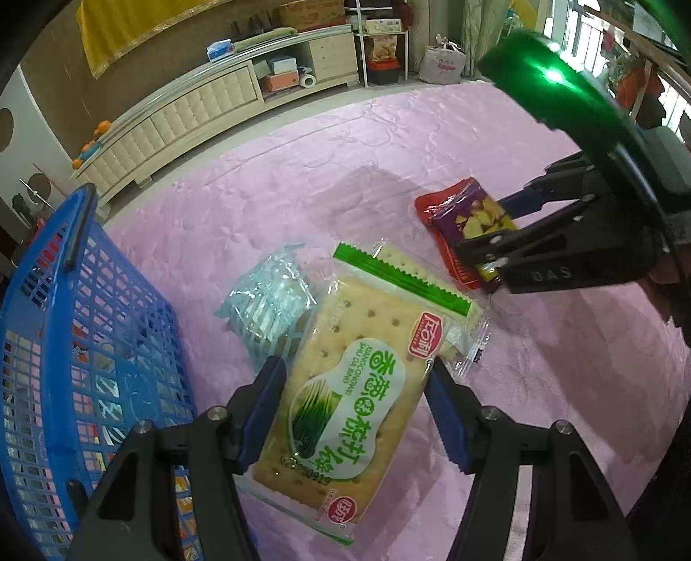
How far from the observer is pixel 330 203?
0.231m

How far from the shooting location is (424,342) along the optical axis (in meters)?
0.105

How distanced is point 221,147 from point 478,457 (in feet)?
4.749

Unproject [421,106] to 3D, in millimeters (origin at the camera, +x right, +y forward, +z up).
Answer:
(104, 308, 243)

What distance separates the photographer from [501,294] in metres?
0.175

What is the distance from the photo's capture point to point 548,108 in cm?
8.0

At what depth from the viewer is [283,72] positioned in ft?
3.509

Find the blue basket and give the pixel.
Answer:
[97,328]

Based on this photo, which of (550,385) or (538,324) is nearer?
(550,385)

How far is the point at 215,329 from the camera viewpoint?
18.7 centimetres

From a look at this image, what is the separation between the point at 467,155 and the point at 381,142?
96 millimetres

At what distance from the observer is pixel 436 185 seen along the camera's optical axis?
0.230 meters

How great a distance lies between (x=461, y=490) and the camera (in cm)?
11.5

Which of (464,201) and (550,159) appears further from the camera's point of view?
(550,159)

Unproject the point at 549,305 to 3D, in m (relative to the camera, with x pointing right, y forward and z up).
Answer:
(0.157, 0.164, -0.018)

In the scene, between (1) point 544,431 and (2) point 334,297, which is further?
(2) point 334,297

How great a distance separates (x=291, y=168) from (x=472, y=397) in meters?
0.261

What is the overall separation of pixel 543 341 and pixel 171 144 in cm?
156.5
